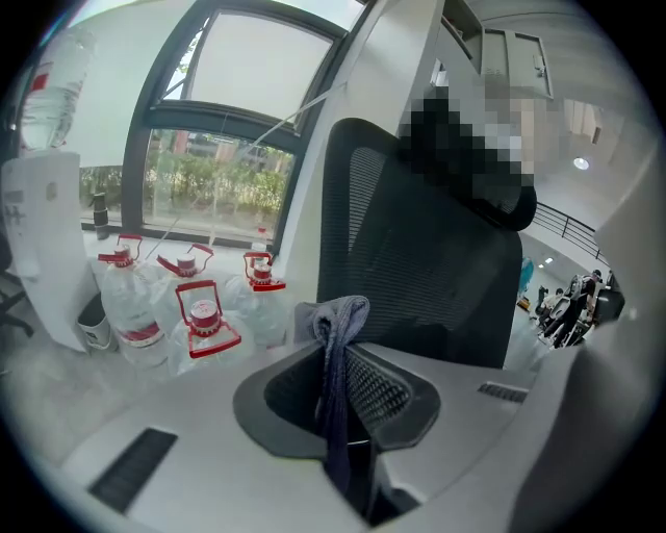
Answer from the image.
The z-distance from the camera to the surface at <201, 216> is 757 mm.
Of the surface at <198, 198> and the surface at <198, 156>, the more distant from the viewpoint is the surface at <198, 198>.
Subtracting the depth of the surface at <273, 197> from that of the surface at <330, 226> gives -696 mm.
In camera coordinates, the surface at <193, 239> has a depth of 753 mm.
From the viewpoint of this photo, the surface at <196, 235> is 756 mm away.
